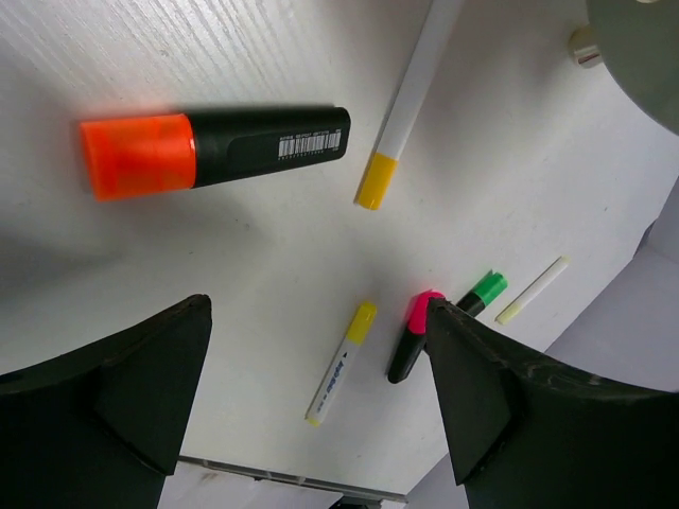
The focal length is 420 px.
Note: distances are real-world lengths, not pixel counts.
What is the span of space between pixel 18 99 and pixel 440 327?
0.462 ft

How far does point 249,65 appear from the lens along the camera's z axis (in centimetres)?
15.3

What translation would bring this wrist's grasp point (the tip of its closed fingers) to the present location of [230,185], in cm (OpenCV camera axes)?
(-3.8, -4.8, 2.8)

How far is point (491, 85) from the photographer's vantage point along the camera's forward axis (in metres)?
0.245

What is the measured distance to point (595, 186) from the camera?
0.455 meters

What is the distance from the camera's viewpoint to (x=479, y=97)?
245 mm

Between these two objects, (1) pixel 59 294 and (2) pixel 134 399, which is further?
(1) pixel 59 294

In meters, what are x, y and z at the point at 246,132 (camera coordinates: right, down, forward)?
(-0.031, -0.047, 0.153)

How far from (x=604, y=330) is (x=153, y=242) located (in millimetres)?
943

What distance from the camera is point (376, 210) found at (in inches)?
9.71

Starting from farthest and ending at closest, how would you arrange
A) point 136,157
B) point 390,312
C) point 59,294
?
point 390,312 → point 59,294 → point 136,157

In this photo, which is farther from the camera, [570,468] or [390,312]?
[390,312]

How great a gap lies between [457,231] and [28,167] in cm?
27.3

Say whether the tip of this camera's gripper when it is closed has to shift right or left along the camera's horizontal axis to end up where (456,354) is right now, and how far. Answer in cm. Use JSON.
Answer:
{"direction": "right", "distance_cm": 3.9}

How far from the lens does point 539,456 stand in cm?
6.8

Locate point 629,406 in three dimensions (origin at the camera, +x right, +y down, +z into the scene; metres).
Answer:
(0.034, 0.017, 0.047)

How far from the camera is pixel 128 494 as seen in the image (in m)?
0.092

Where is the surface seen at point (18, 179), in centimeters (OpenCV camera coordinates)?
(-9.9, -2.5, 13.0)

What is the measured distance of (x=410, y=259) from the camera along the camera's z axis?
0.992 ft

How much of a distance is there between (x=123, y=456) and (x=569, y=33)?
32.1cm

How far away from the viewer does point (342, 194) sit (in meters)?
0.222

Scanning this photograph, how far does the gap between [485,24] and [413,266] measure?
0.530 feet

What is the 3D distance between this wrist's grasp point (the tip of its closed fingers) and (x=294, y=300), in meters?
0.101

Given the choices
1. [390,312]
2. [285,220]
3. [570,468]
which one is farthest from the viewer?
[390,312]

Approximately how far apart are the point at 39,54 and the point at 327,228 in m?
0.145

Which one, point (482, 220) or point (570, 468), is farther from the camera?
point (482, 220)

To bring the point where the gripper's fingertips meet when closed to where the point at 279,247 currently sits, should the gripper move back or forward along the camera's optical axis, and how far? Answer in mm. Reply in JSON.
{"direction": "forward", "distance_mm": 67}
